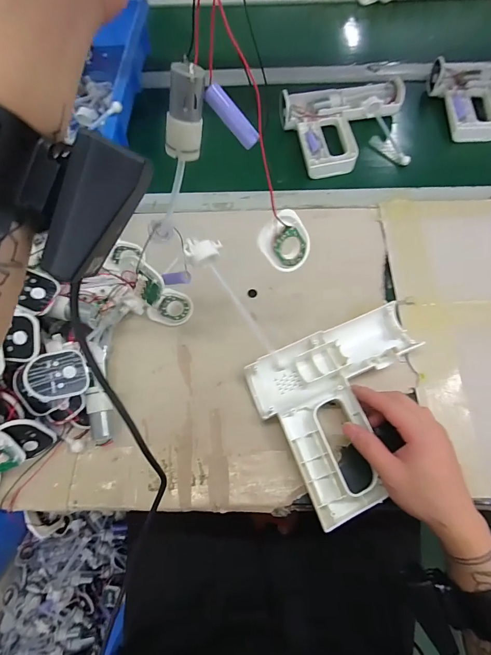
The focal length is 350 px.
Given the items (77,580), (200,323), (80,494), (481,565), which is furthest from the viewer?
(77,580)

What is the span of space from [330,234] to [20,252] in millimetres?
405

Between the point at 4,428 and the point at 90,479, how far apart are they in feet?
0.332

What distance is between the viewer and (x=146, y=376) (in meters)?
0.432

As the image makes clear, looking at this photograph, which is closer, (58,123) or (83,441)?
(58,123)

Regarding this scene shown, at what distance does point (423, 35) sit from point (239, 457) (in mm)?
1257

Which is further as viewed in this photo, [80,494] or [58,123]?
[80,494]

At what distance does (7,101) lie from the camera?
0.446ft

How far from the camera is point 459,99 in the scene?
655 millimetres

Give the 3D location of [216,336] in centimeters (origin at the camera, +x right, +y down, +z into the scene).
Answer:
(-3.7, 1.1, 45.0)

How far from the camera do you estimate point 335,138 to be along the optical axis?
0.618 meters

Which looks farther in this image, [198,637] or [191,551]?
[191,551]

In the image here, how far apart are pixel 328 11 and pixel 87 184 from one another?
1149 mm

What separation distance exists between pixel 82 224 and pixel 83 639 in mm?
1139

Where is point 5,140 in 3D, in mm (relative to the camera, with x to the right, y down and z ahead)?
(-95, -74, 139)

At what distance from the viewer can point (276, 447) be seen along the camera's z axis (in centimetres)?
39.1

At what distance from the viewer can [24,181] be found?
15.4 cm

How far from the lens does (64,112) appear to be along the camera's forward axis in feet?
0.532

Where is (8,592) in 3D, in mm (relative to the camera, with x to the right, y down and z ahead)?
(-670, 749, 994)

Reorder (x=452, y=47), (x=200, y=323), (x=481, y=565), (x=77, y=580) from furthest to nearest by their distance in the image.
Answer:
(x=452, y=47)
(x=77, y=580)
(x=200, y=323)
(x=481, y=565)

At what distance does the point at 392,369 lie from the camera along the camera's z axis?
432 mm

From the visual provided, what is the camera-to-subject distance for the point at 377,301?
1.567 feet

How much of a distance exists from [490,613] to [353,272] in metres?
0.366
